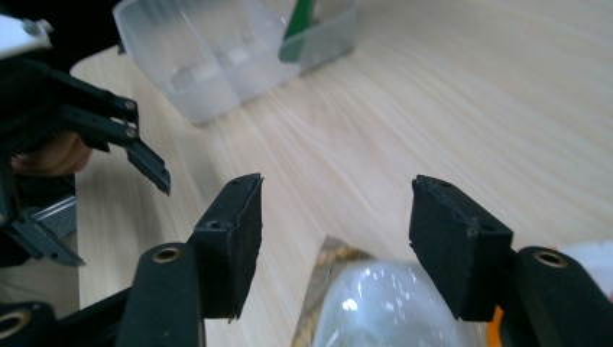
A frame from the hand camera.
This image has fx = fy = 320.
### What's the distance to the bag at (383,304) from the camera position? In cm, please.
16.2

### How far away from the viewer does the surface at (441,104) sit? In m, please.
0.293

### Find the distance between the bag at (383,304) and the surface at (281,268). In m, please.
0.087

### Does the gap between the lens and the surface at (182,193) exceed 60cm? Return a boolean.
False

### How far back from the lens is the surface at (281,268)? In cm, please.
22.6

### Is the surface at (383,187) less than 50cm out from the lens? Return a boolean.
True

